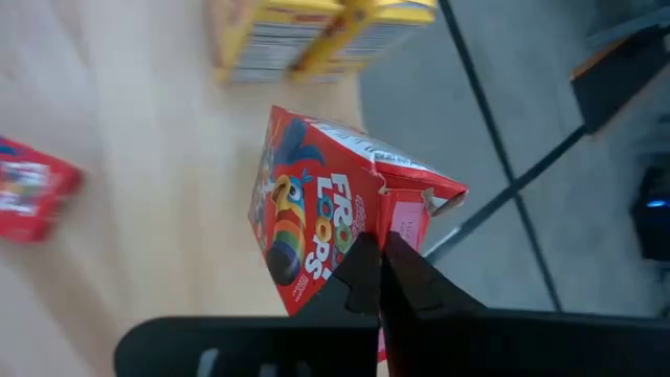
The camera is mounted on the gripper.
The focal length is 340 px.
How much distance separates the camera from point column 647, row 223?
A) 2.0 meters
B) 1.2 meters
A) 2.0 meters
Verify: point column 487, row 70 has smaller depth from the camera than point column 92, row 249.
A) No
B) Yes
A) No
Say the depth of point column 515, row 291.
A) 0.4 meters
B) 0.2 meters
C) 0.8 meters
D) 1.5 meters
D) 1.5 meters
What is the direct line distance between point column 647, row 223 and point column 499, row 120?
A) 4.5 meters
B) 0.7 meters
C) 2.4 meters
D) 1.2 meters
D) 1.2 meters
Estimate depth: point column 271, row 286. A rough figure will do.
0.3 meters.
How far does point column 647, row 302 lie from the point of view of this shot?
A) 2.0 meters
B) 3.5 meters
C) 11.2 meters
D) 6.3 meters
A) 2.0 meters
What distance separates point column 499, row 120 from the camera?
A) 0.8 meters
B) 3.0 meters
C) 1.6 meters
C) 1.6 meters
What is the distance between point column 271, row 286 and point column 647, row 302, measured point to point?
A) 2.6 meters
B) 19.2 meters
C) 9.9 meters
D) 5.1 meters
A) 2.6 meters
